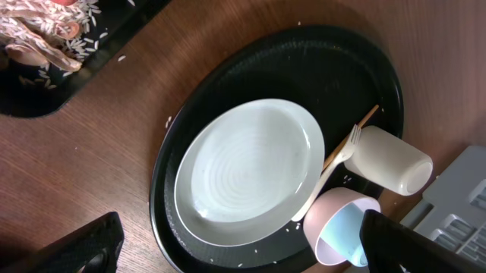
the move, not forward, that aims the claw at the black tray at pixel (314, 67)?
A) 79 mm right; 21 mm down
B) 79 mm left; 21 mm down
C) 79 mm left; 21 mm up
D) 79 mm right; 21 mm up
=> D) 79 mm right; 21 mm up
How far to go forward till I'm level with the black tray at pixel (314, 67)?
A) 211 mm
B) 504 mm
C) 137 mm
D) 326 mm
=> A) 211 mm
